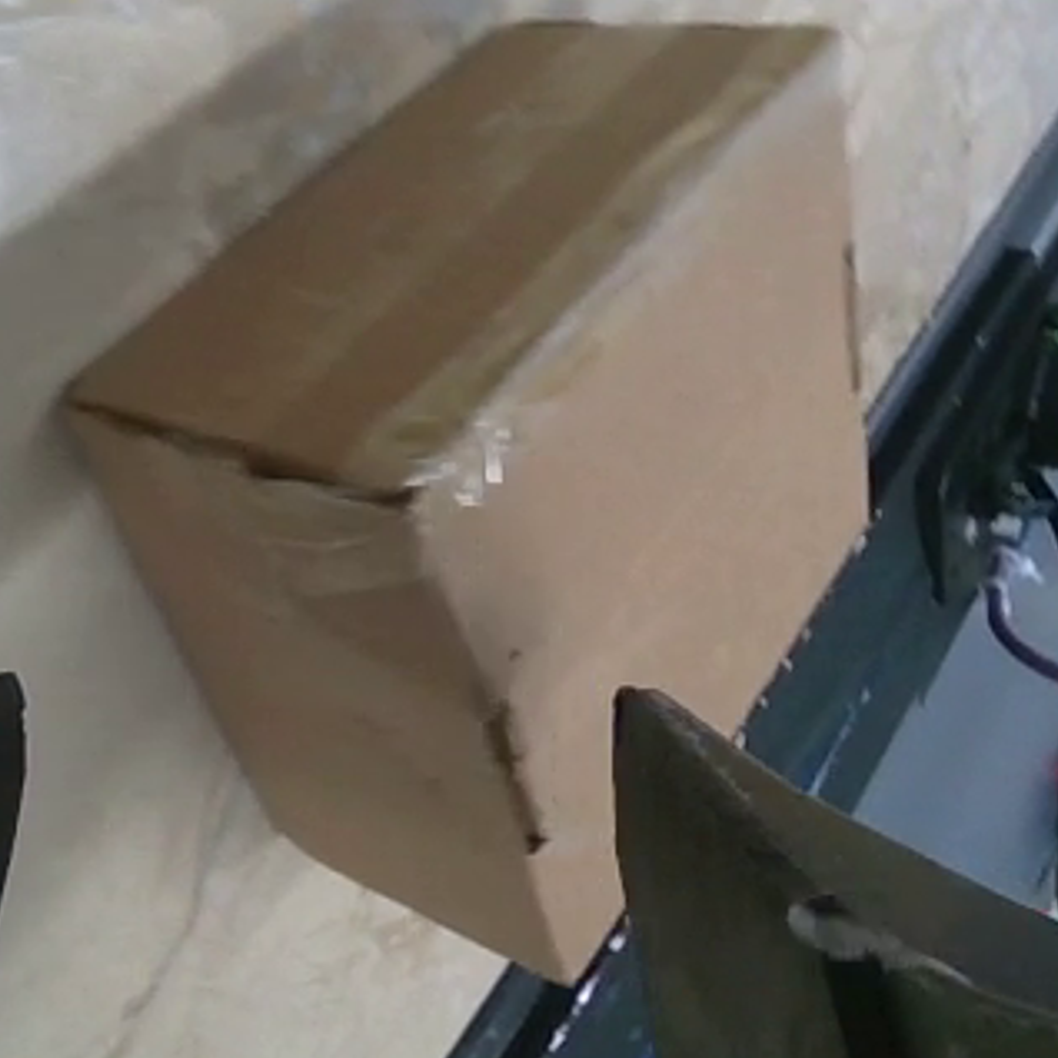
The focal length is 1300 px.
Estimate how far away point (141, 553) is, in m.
0.186
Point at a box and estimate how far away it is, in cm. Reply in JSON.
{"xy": [490, 447], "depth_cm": 14.4}
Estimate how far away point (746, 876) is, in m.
0.097
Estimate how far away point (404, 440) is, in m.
0.142
